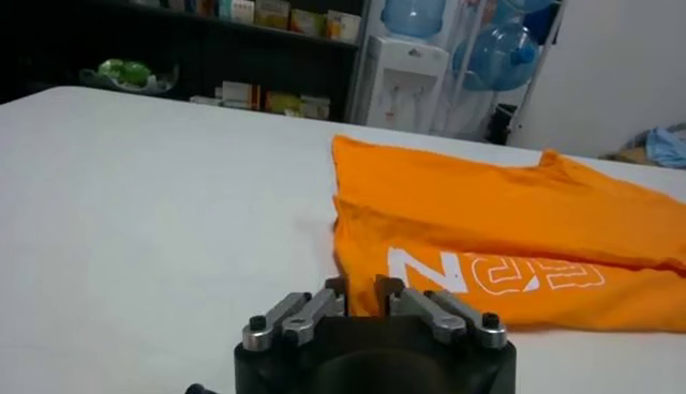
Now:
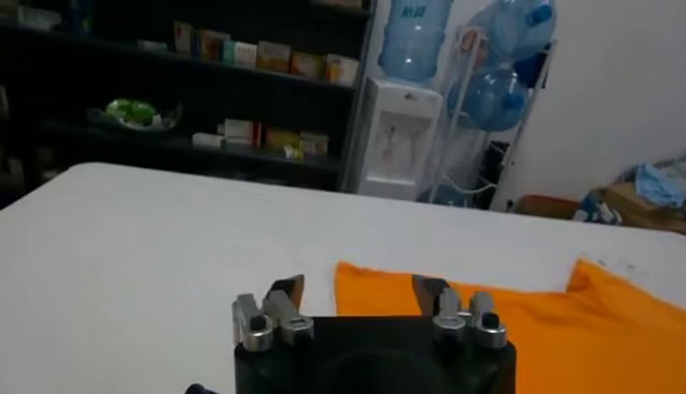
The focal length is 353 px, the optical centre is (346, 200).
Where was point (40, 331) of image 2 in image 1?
[1, 215]
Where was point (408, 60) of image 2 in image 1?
[413, 13]
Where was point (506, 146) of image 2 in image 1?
[513, 108]
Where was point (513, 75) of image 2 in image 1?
[524, 29]
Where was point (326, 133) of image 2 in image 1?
[327, 96]
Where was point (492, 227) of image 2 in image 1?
[506, 158]
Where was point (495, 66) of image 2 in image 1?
[505, 21]
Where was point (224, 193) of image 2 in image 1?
[217, 116]
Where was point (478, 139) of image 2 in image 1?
[484, 103]
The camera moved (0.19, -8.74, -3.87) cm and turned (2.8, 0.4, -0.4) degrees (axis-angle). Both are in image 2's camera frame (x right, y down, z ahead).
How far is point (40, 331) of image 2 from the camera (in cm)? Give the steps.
Same point in image 1: (1, 215)
Lens distortion: small
With the camera's turn undone = (1, 215) rotated by (-2.8, -0.4, 0.4) degrees = (-5, 230)
Parallax in y = 230 - 331 = -101 px
Pixels from centre = 230 - 200 = 30 px
Depth = (focal length * move down - pixels from centre * move ahead) / parallax = (353 * (-8.74) - 30 * (-3.87)) / (-101) = (-3085.22 - (-116.1)) / (-101) = -2969.12 / (-101) = 29.4 cm
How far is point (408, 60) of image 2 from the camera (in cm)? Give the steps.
Same point in image 1: (413, 13)
Lens distortion: small
With the camera's turn undone = (413, 13) rotated by (-2.8, -0.4, 0.4) degrees = (410, 35)
Parallax in y = 35 - 60 = -25 px
Pixels from centre = 35 - 200 = -165 px
Depth = (focal length * move down - pixels from centre * move ahead) / parallax = (353 * (-8.74) - (-165) * (-3.87)) / (-25) = (-3085.22 - 638.55) / (-25) = -3723.77 / (-25) = 149.0 cm
